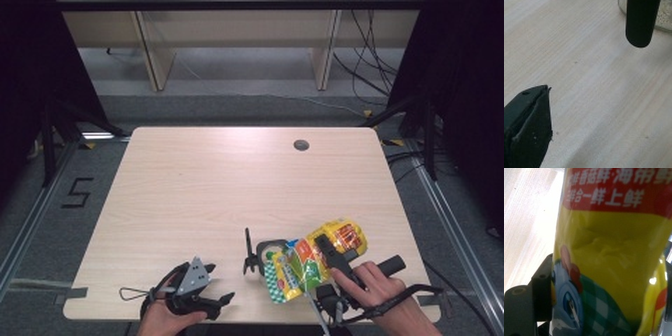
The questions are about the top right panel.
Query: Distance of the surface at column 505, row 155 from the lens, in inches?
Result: Estimated at 2.6 in.
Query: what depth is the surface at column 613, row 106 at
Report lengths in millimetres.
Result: Looks like 140 mm.
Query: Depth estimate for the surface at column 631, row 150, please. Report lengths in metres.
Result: 0.125 m or so.
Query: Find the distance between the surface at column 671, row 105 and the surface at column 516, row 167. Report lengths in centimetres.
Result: Around 9.6 cm, point to point.
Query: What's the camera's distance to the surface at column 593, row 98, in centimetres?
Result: Depth: 14.5 cm.
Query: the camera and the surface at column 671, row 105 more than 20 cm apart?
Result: No
